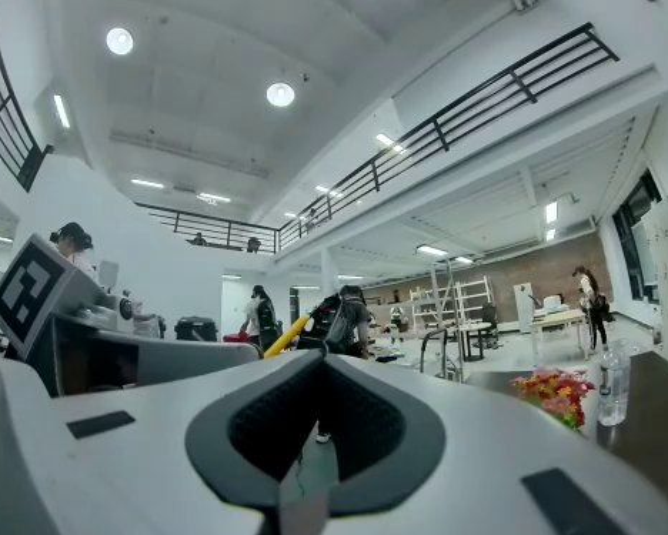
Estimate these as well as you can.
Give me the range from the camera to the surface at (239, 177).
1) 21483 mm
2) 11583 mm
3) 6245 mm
3
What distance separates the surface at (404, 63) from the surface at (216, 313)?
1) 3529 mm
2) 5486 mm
2
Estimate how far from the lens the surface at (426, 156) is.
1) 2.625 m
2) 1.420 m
1
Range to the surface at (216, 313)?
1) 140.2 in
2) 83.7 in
1
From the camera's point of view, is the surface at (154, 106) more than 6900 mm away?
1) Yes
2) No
2
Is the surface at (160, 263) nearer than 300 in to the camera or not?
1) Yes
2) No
1
